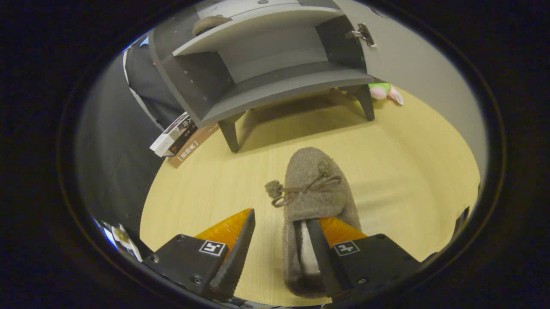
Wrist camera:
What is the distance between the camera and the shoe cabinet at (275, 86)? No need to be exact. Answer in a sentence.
The estimated depth of the shoe cabinet at (275, 86) from the camera is 26 centimeters.

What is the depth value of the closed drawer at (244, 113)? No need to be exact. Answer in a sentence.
This photo doesn't show any closed drawer.

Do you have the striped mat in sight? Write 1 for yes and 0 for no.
0

